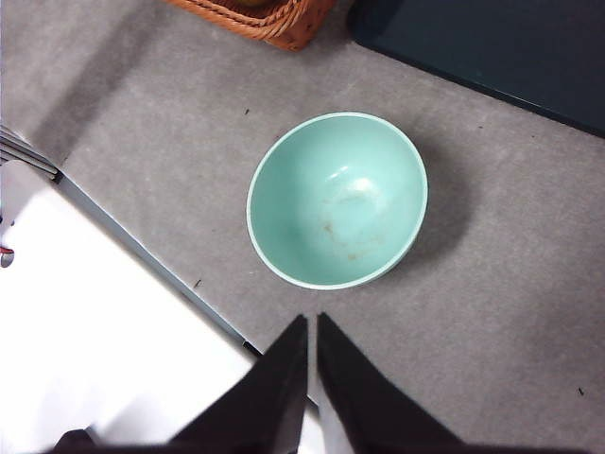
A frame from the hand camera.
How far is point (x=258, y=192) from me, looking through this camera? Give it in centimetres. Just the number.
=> 29.6
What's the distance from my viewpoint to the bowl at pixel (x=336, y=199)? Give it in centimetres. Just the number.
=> 32.7
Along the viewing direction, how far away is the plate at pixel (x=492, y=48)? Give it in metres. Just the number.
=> 0.318
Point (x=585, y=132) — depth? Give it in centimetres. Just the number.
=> 28.3
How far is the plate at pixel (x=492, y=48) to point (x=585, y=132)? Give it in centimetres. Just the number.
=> 9.1
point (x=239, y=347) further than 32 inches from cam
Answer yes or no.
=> No.
